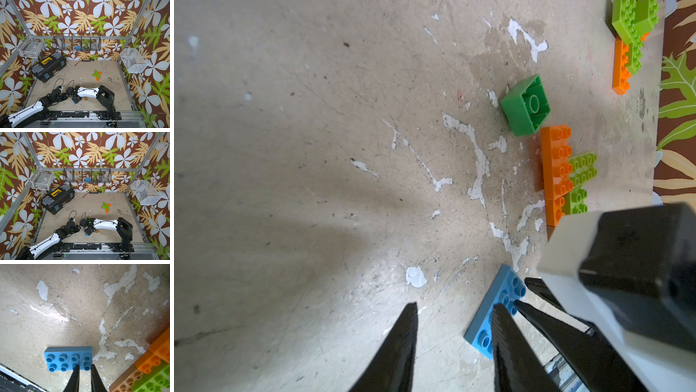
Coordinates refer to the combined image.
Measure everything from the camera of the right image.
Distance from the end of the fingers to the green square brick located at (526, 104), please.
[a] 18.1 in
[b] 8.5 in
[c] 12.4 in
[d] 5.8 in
d
